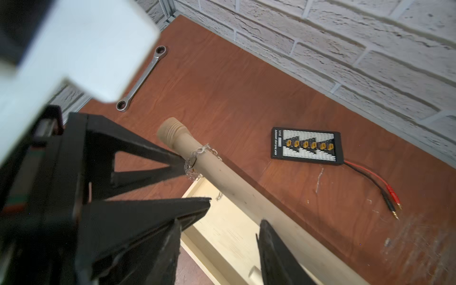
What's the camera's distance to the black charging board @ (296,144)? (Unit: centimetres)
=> Depth: 34.9 cm.
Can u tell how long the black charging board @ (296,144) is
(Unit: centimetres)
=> My estimate is 14.5 cm.
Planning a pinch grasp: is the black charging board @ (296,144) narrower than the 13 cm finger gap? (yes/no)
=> Yes
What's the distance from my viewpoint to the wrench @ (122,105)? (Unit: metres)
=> 0.442 m, roughly.
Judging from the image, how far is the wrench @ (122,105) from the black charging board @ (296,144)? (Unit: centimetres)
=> I get 45.7 cm.
